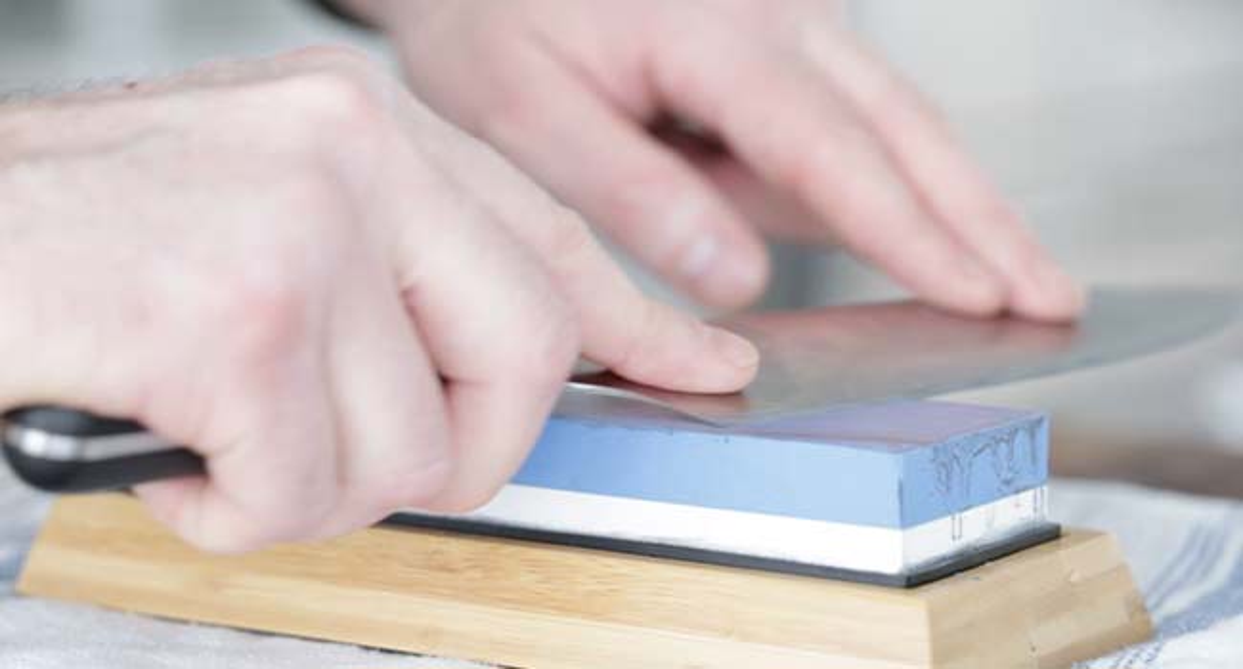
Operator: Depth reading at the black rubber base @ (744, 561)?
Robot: roughly 65.9 cm
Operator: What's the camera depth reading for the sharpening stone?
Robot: roughly 65.2 cm
